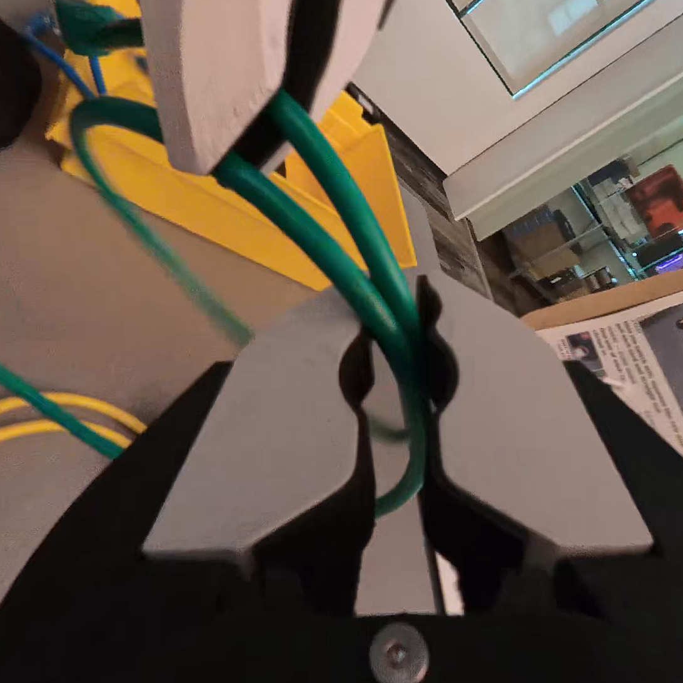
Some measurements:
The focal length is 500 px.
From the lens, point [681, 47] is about 2.652 m away.
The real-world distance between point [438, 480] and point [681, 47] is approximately 3.741 m.
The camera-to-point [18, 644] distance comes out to 0.063 m.
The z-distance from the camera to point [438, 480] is 0.073 m.
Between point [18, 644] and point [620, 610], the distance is 0.067 m.
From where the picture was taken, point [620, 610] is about 0.056 m away.
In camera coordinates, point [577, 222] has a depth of 3.934 m.
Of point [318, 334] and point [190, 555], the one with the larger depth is point [318, 334].
